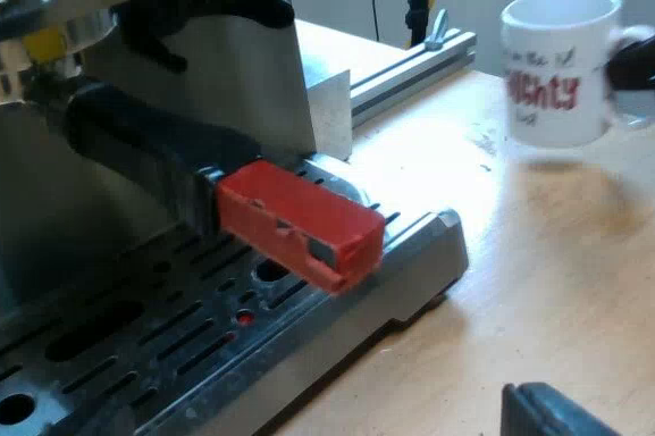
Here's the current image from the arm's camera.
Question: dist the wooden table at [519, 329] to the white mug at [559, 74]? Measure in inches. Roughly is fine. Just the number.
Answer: 8

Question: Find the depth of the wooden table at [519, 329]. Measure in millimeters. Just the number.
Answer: 418

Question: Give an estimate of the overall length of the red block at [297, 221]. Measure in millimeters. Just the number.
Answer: 50

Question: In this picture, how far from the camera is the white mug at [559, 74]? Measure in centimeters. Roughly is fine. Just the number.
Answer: 50

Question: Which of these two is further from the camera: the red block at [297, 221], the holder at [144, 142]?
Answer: holder

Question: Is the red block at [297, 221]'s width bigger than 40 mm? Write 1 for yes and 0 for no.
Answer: 0

